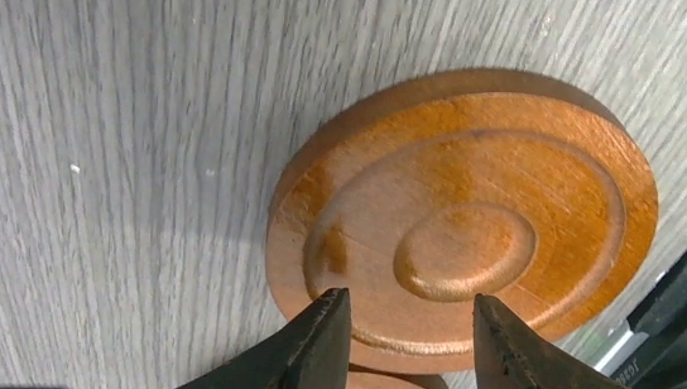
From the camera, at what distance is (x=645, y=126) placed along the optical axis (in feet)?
0.441

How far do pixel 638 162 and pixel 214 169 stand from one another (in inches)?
4.12

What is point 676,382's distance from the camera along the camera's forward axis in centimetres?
19.1

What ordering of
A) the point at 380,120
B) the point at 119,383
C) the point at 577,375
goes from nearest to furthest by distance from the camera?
the point at 577,375
the point at 380,120
the point at 119,383

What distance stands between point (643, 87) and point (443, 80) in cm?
5.1

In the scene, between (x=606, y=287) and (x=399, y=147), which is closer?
(x=399, y=147)

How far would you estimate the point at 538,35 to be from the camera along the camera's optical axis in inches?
4.66

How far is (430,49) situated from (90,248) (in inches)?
4.09

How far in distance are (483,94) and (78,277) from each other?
0.122m

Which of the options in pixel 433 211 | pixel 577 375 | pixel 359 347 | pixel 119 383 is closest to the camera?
pixel 577 375

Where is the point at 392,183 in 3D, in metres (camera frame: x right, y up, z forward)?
(0.012, 0.002, 0.133)

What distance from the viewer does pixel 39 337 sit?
179 mm

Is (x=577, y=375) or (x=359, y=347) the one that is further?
(x=359, y=347)

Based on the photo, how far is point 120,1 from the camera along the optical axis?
0.114 meters

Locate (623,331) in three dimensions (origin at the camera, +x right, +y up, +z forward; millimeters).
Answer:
(108, -53, 195)

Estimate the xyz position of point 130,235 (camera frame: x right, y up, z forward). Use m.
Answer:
(-0.056, -0.011, 0.153)

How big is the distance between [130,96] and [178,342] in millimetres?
91

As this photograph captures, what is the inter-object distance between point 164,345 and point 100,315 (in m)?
0.023

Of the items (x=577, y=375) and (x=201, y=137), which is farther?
(x=201, y=137)

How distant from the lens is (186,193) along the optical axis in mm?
144

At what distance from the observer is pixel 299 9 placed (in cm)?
11.5

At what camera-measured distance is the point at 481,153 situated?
0.127 meters

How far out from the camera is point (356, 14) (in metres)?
0.115
